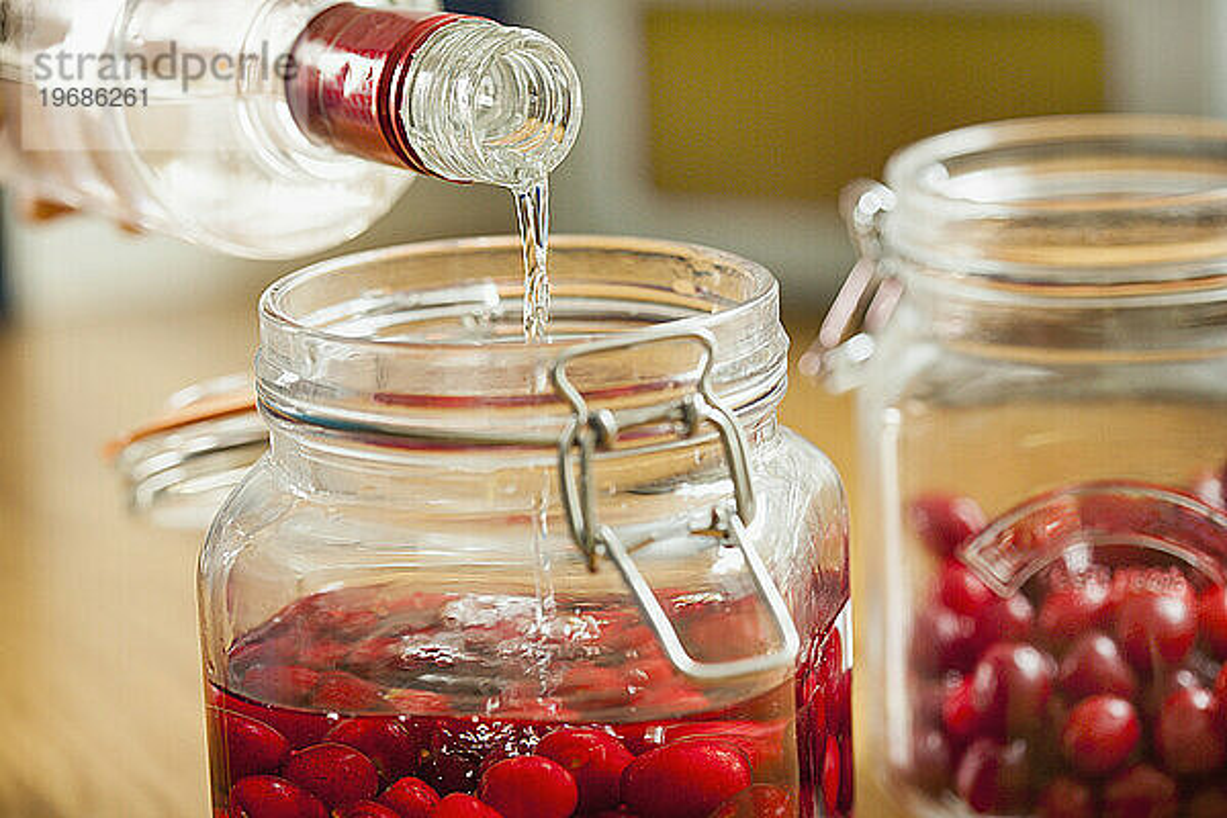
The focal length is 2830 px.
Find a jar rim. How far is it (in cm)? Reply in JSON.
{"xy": [477, 346], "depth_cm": 51.6}
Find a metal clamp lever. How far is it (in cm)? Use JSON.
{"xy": [722, 516], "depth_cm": 54.1}
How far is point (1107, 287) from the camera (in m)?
0.682
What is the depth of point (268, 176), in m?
0.633
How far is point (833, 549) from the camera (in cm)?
57.2
